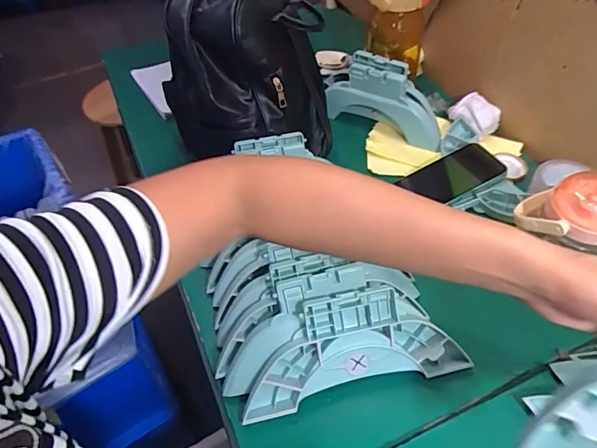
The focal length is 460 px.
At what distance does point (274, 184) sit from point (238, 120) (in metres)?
0.33

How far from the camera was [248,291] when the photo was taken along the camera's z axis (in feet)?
1.73

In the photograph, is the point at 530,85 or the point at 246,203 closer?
the point at 246,203

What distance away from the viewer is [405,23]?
0.77m

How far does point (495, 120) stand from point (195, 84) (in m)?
0.50

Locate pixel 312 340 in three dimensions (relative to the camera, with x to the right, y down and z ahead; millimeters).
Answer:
(14, 122, 479)

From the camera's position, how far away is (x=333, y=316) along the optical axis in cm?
48.0

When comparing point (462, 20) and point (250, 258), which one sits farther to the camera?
point (462, 20)

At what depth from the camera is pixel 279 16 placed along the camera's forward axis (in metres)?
0.58

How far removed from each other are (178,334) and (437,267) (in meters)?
1.00

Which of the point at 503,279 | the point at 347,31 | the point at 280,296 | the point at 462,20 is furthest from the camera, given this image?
the point at 347,31

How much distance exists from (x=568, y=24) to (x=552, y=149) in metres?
0.18

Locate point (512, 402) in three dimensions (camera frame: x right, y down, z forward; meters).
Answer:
(0.223, 0.187, 0.477)

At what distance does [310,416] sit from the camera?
0.49 m

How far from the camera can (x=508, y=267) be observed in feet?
0.97

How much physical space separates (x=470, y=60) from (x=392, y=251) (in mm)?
634

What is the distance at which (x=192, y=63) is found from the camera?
561mm

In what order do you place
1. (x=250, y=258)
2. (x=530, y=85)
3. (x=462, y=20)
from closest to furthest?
(x=250, y=258)
(x=530, y=85)
(x=462, y=20)

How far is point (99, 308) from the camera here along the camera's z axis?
274mm

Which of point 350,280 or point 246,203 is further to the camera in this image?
point 350,280

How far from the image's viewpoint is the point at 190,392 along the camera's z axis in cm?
115.1

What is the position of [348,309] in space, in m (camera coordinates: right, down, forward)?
(0.053, 0.090, 0.483)
